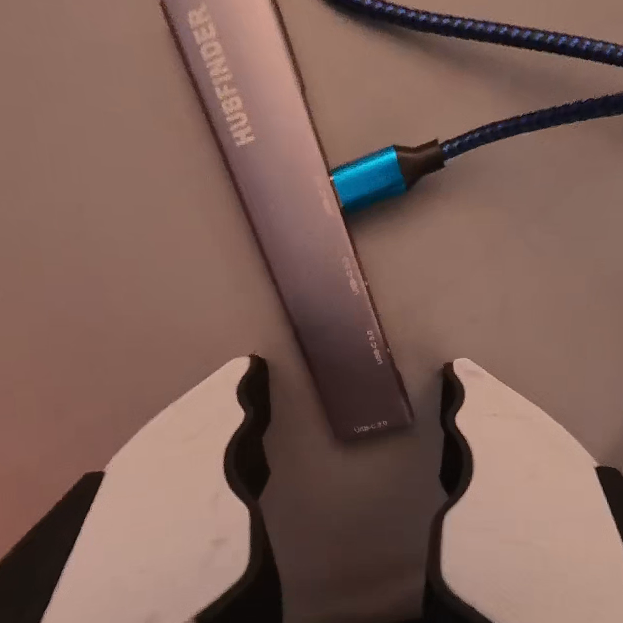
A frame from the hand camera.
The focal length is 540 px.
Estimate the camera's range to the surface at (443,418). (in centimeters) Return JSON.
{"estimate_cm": 11.7}
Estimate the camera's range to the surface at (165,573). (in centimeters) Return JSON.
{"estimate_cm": 7.1}
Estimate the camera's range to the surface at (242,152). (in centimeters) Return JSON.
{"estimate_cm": 12.7}
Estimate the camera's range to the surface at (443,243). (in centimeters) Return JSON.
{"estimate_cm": 13.4}
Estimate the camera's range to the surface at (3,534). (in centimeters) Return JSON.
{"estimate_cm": 16.7}
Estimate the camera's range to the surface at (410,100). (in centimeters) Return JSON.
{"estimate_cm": 12.7}
